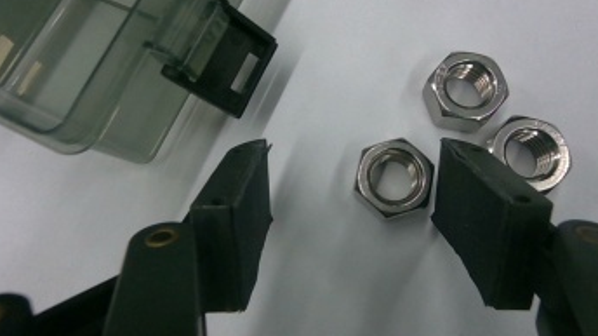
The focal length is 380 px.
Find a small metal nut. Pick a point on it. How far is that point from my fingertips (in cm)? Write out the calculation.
Where the fingertips would meet: pixel (357, 166), depth ≈ 11.4 cm
Small metal nut: pixel (471, 67), depth ≈ 11.1 cm
Forward = object depth - fingertip depth = 11.1 - 11.4 = -0.3 cm
Right of the fingertips ≈ 3.4 cm
Down from the fingertips ≈ -2.9 cm
Straight-line distance = √(forward² + right² + down²) = √((-0.3)² + 3.4² + (-2.9)²) = 4.5 cm
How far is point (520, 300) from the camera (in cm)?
7.0
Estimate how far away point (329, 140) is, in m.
0.12
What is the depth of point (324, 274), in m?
0.11
